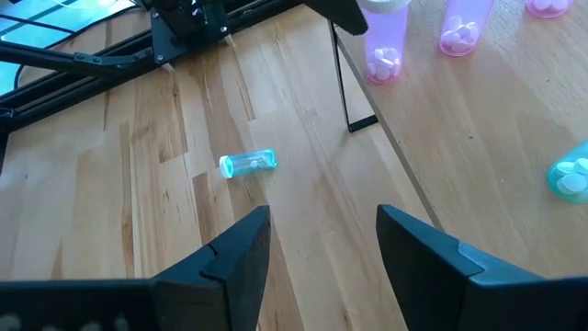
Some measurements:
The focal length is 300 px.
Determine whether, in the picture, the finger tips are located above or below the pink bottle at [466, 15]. Below.
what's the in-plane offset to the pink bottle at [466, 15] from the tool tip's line 9.0 centimetres to the right, then 7.8 centimetres up.
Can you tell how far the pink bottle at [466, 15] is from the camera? 17.8 centimetres.
